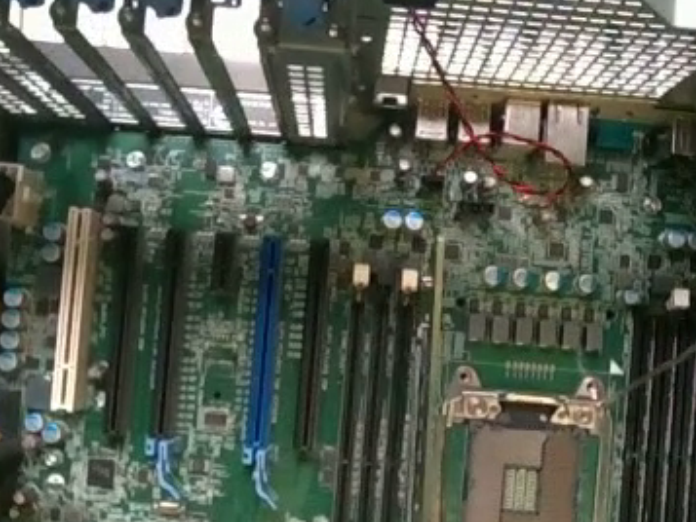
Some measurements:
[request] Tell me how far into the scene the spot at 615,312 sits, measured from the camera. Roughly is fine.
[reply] ~13 inches
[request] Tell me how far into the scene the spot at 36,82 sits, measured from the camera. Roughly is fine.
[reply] ~11 inches
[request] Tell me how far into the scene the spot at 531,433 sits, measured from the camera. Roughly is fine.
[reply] ~13 inches
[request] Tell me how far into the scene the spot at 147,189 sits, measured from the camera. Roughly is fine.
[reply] ~13 inches
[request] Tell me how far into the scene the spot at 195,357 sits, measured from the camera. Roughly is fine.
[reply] ~13 inches
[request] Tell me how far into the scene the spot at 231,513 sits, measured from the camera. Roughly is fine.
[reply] ~13 inches
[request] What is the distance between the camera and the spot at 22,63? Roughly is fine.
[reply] ~11 inches
